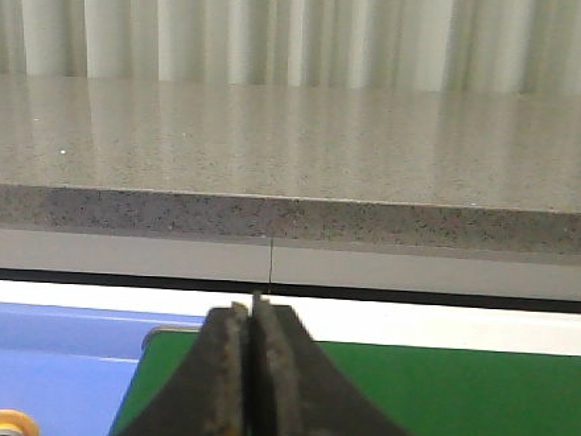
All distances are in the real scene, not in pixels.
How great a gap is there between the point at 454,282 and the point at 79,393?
1.111 ft

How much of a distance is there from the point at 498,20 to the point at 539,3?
0.210ft

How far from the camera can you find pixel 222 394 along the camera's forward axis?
8.4cm

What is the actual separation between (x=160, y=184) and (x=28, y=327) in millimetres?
172

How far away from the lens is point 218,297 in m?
0.588

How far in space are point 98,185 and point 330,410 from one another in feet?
1.741

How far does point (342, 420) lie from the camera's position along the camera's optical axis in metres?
0.076

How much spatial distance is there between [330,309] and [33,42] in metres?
0.801

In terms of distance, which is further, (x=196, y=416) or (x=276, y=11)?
(x=276, y=11)

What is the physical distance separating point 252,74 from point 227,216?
1.897 feet

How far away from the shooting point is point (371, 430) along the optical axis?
0.244ft

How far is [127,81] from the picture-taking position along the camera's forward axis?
1101mm

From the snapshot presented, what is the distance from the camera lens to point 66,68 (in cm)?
111.5

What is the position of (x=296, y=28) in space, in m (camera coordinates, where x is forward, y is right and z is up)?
(1.054, 0.010, 0.310)

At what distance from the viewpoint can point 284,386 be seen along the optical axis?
0.085 meters

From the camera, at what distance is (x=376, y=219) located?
570 mm

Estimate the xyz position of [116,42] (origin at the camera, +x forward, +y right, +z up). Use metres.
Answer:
(1.095, -0.299, 0.302)

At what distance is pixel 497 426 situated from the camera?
33.3 centimetres

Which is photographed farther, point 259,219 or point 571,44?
point 571,44

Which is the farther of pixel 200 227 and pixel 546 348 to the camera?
pixel 200 227

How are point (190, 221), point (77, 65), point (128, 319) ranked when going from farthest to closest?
point (77, 65), point (190, 221), point (128, 319)

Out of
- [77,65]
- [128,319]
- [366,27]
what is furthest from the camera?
[77,65]

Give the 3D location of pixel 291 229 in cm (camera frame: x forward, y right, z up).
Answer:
(57.8, 0.0, -1.0)
